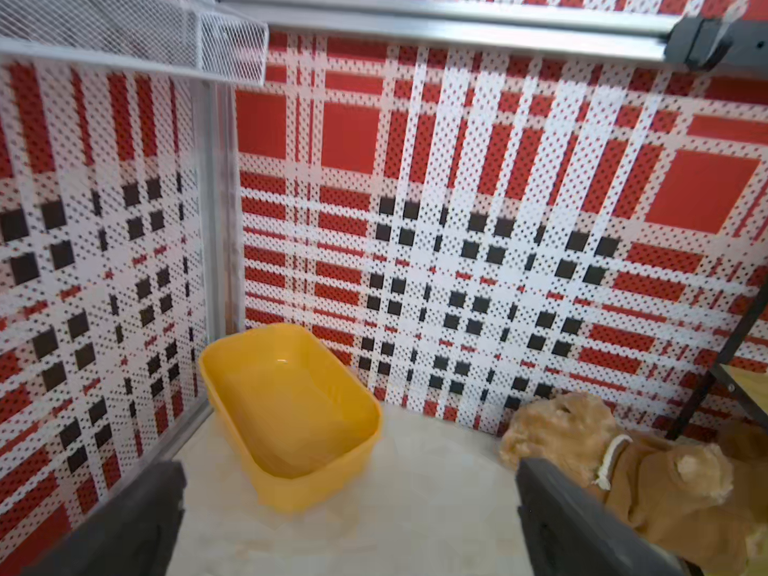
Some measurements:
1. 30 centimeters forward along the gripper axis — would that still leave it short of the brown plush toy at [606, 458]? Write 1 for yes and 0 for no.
0
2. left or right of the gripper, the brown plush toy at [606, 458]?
Right
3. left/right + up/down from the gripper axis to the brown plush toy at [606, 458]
26.6 centimeters right / 23.4 centimeters down
